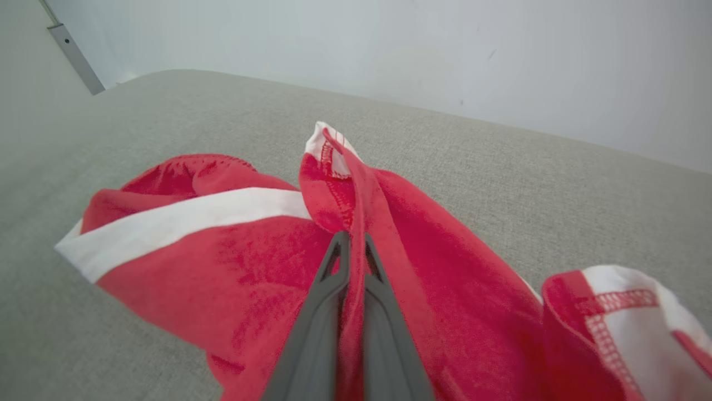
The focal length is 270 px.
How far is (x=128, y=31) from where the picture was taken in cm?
81.5

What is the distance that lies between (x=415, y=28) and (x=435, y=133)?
34.0 centimetres

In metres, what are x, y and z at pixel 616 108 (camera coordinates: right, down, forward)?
(0.437, -0.186, 0.430)

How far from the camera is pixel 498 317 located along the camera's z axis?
0.128 m

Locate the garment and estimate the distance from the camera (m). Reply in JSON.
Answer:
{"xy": [222, 267], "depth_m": 0.118}

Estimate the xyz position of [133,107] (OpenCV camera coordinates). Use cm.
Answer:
(-27.9, -14.4, 33.6)

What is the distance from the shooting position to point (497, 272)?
133mm

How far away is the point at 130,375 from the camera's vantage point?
13.0 cm

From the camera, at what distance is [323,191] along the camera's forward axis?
0.135m

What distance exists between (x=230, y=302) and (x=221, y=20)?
2.605ft

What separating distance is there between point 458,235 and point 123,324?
0.622 feet

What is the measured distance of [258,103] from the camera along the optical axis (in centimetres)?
32.0

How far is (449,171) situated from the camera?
0.219 metres

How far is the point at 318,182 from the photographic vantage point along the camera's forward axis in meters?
0.139

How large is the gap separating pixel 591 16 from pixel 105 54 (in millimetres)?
1396

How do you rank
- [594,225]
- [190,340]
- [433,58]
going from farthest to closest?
[433,58] > [594,225] > [190,340]

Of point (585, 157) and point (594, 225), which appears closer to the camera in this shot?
point (594, 225)

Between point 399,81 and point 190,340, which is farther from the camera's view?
point 399,81
